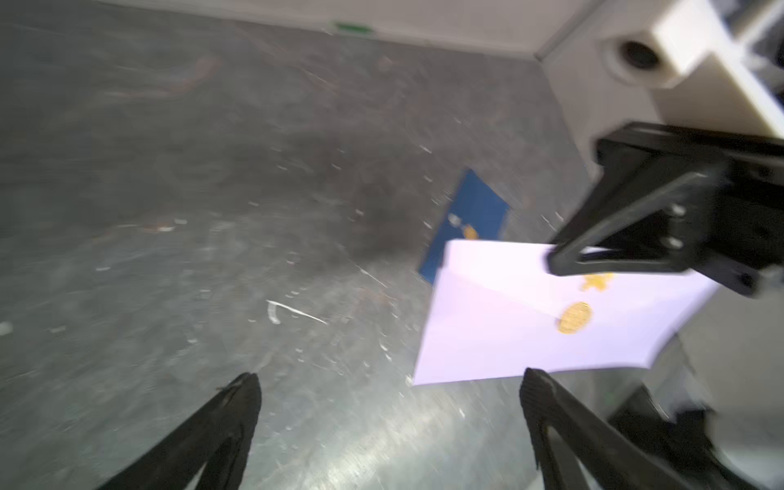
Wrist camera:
[INFO] fingertips to the envelope located at (530, 335) (mm): 138
